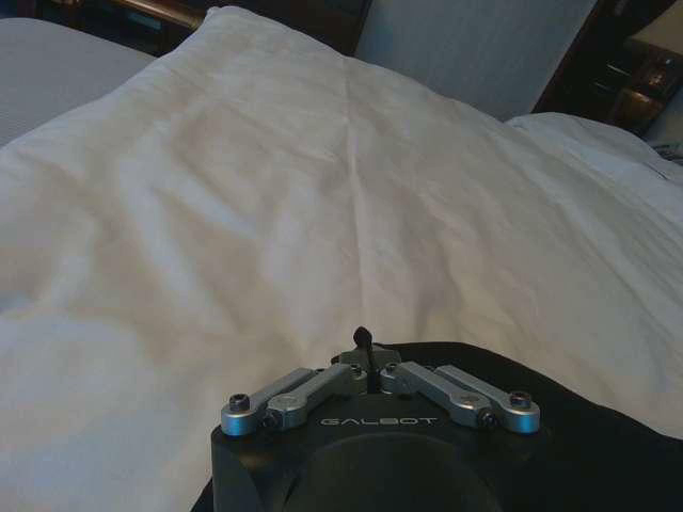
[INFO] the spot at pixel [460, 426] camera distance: 5.0 inches.
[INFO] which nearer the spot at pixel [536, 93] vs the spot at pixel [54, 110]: The spot at pixel [54, 110].
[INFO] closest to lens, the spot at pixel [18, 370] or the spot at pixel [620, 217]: The spot at pixel [18, 370].
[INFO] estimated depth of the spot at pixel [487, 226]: 19.8 inches.
